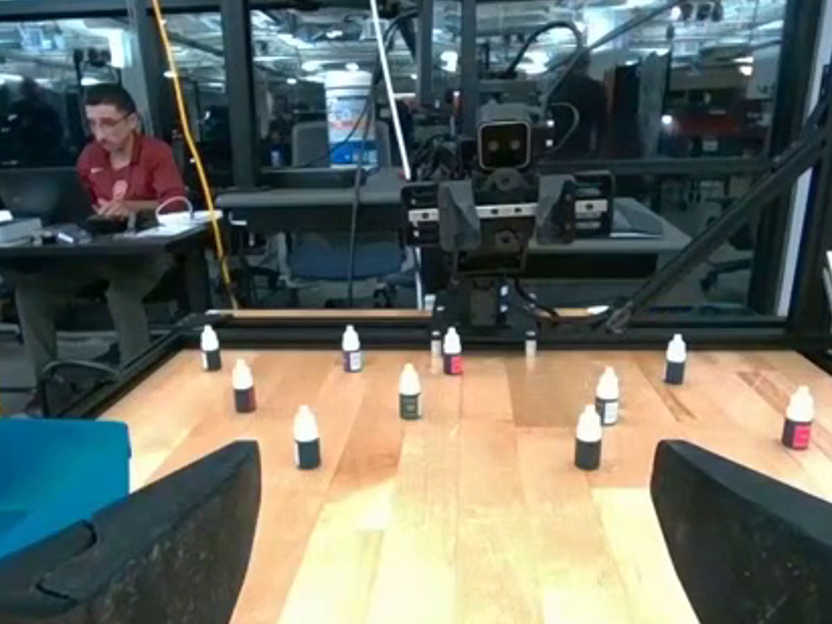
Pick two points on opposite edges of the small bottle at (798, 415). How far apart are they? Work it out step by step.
True size ≈ 5.0 cm
Endpoints: (795, 449), (801, 386)
Size in pixels = √((801 - 795)² + (449 - 386)²) = 63 px
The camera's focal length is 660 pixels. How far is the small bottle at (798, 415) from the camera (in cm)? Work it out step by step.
Distance = focal length × true size / size in pixels = 660 × 5.0 / 63 = 52.4 cm
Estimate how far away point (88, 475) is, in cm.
44.4
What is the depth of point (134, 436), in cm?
56.6
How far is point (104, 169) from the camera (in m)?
2.123
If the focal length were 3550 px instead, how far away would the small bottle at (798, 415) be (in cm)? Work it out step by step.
Distance = focal length × true size / size in pixels = 3550 × 5.0 / 63 = 281.7 cm
